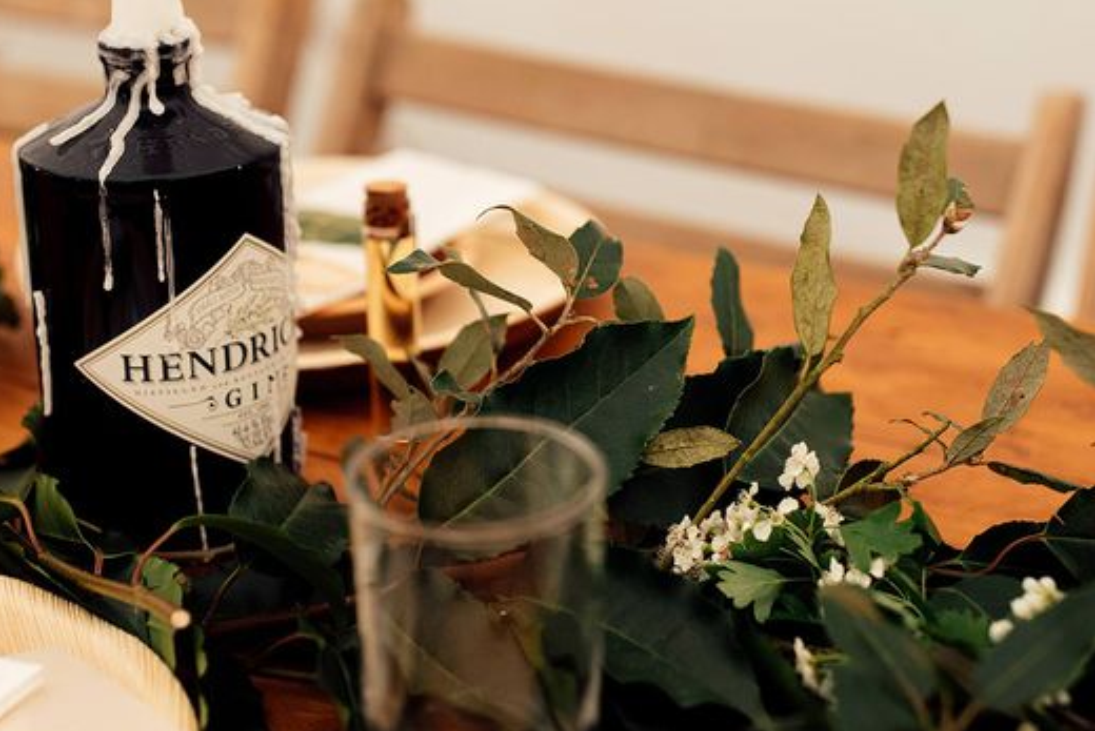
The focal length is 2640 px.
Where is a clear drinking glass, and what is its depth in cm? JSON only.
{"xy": [481, 675], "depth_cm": 77.8}
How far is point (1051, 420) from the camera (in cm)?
109.0
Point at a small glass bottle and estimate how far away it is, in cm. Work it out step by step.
Position in the image: (388, 285)
Endpoints: (388, 182), (388, 424)
Apparent size = 424 - 182 = 242 px
Actual size ≈ 9.7 cm
Depth = focal length × actual size / apparent size = 2640 × 9.7 / 242 = 105.8 cm
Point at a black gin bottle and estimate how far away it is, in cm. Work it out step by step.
Position in the image: (158, 291)
Endpoints: (158, 47), (163, 527)
Apparent size = √((163 - 158)² + (527 - 47)²) = 480 px
Actual size ≈ 16.7 cm
Depth = focal length × actual size / apparent size = 2640 × 16.7 / 480 = 91.8 cm
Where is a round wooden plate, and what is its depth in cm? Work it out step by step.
Position in the image: (443, 293)
Endpoints: (302, 321), (590, 215)
Apparent size = √((590 - 302)² + (321 - 215)²) = 307 px
Actual size ≈ 13.7 cm
Depth = focal length × actual size / apparent size = 2640 × 13.7 / 307 = 117.8 cm
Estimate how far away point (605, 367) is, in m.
0.876
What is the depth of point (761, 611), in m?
0.835
